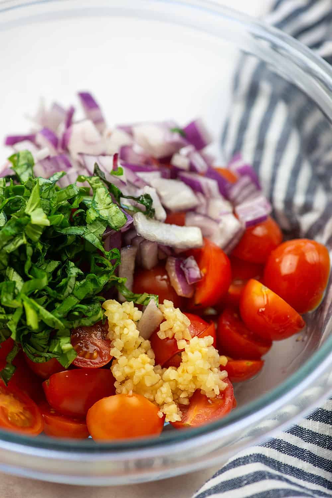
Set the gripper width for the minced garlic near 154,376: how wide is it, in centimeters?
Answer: 2.8
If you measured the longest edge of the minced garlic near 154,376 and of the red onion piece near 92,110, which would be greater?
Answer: minced garlic
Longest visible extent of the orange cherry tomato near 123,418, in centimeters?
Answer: 2.4
